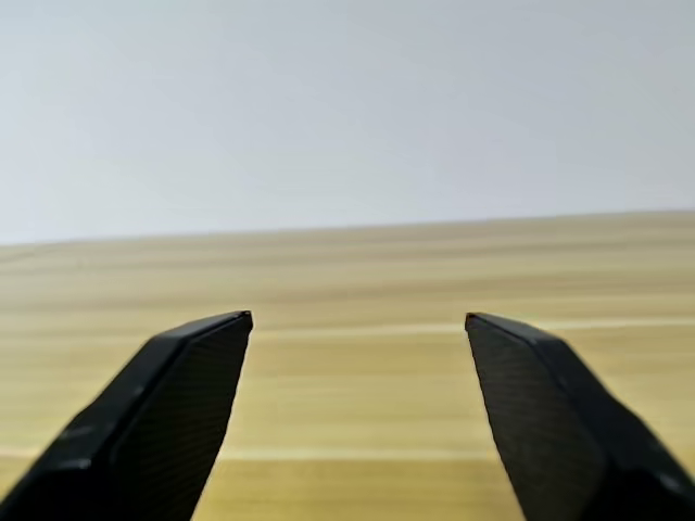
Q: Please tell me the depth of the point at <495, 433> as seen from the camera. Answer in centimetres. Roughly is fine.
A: roughly 8 cm
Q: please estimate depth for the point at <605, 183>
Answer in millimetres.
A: roughly 508 mm
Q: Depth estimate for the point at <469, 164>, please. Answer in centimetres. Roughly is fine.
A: roughly 51 cm
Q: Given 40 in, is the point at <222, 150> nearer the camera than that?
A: yes
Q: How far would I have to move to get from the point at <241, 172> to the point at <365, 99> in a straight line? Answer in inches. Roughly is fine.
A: roughly 9 in
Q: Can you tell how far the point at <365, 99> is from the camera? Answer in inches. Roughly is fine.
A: roughly 19 in
